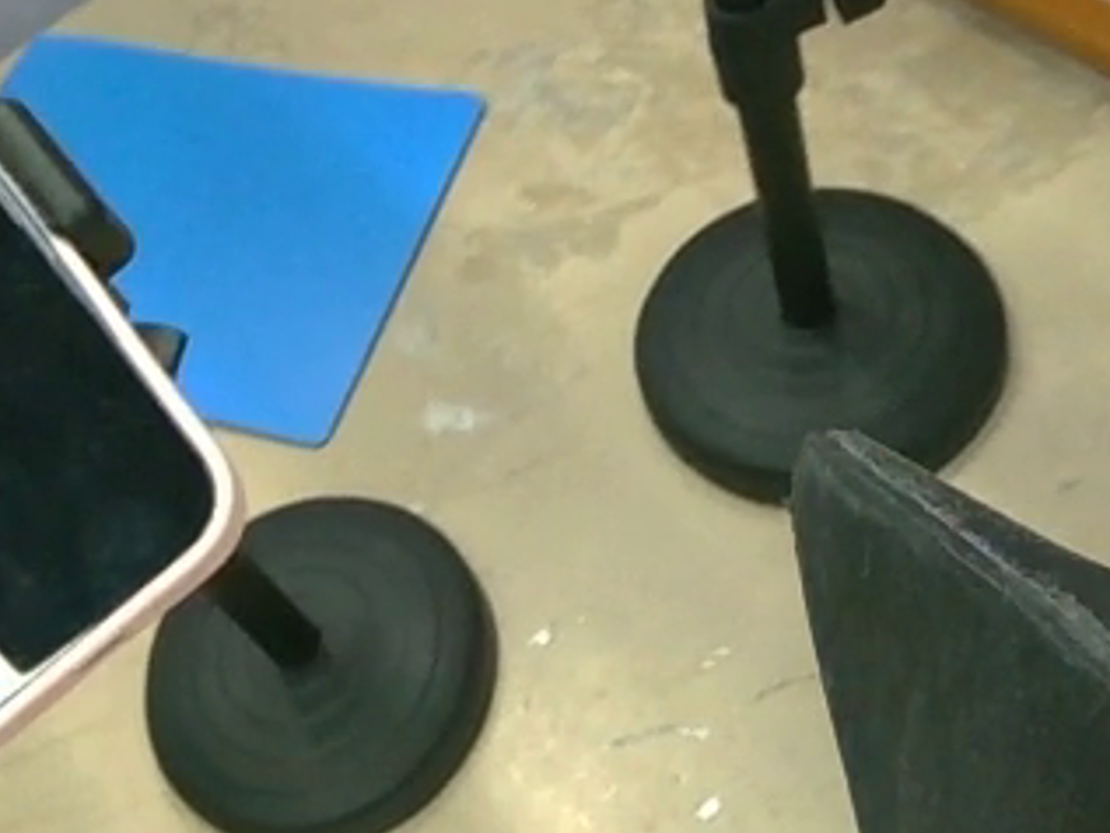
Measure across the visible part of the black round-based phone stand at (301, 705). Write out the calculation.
Physical size ≈ 10.9 cm
Edge pixels: (200, 816), (452, 543)
Size in the image = √((452 − 200)² + (816 − 543)²) = 372 px
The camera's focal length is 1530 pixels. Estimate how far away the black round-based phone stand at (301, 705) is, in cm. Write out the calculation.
Depth = focal length × physical size ÷ size in the image = 1530 × 10.9 ÷ 372 = 44.8 cm
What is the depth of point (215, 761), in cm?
45.0
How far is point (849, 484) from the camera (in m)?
0.133
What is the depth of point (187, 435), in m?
0.267
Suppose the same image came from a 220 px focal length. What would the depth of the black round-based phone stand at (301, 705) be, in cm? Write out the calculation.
Depth = focal length × physical size ÷ size in the image = 220 × 10.9 ÷ 372 = 6.4 cm
